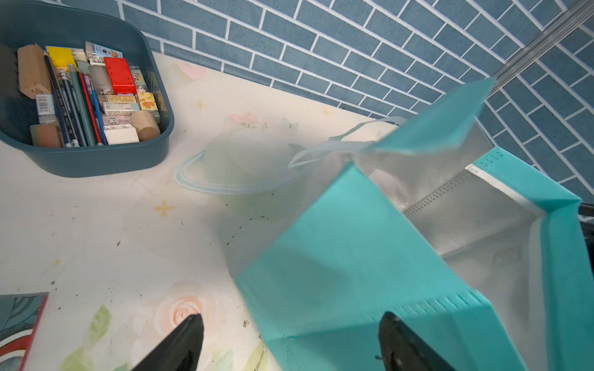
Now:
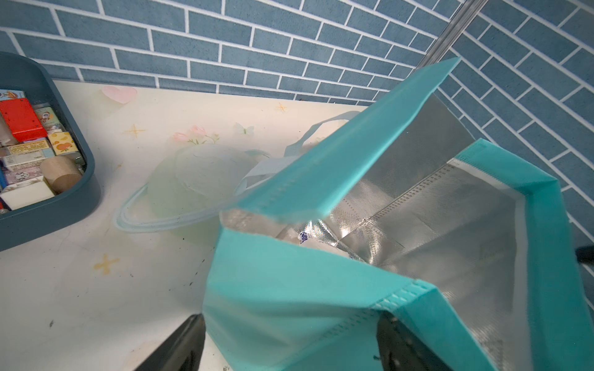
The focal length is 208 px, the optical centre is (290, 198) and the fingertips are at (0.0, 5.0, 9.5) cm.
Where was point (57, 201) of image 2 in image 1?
[141, 146]
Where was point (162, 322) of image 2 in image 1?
[200, 269]
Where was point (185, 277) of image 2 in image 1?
[224, 237]
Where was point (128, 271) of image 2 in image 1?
[180, 219]
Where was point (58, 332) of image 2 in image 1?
[122, 252]
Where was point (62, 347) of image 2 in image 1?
[123, 264]
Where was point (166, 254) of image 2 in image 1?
[211, 214]
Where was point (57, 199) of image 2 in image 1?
[141, 145]
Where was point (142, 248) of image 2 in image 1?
[193, 204]
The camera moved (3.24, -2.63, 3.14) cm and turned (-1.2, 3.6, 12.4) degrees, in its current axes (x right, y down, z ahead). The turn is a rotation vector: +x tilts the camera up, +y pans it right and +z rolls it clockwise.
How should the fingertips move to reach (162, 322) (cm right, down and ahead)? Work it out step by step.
In image 1: (200, 269)
Lens distortion: small
Corrected for the turn = (200, 269) rotated by (1.2, -3.6, -12.4) degrees = (202, 285)
Disparity in x = 202 - 162 = 40 px
Pixels from centre = 202 - 290 = -88 px
Depth = (focal length * move right - pixels from centre * move ahead) / disparity = (208 * 3.24 - (-88) * 3.14) / 40 = (673.92 - (-276.32)) / 40 = 950.24 / 40 = 23.8 cm
Right of the camera ≈ -14.6 cm
Down from the camera ≈ 13.3 cm
Offset = (right, down, depth) - fingertips = (-14.6, 13.3, 23.8) - (0.0, 5.0, 9.5) = (-14.6, 8.3, 14.3) cm
Between the fingers? no
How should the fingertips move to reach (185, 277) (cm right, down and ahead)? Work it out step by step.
In image 1: (224, 237)
Lens distortion: small
Corrected for the turn = (224, 237) rotated by (1.2, -3.6, -12.4) degrees = (219, 248)
Disparity in x = 219 - 185 = 34 px
Pixels from centre = 219 - 290 = -71 px
Depth = (focal length * move right - pixels from centre * move ahead) / disparity = (208 * 3.24 - (-71) * 3.14) / 34 = (673.92 - (-222.94)) / 34 = 896.86 / 34 = 26.4 cm
Right of the camera ≈ -13.2 cm
Down from the camera ≈ 9.3 cm
Offset = (right, down, depth) - fingertips = (-13.2, 9.3, 26.4) - (0.0, 5.0, 9.5) = (-13.2, 4.3, 16.9) cm
Between the fingers? no
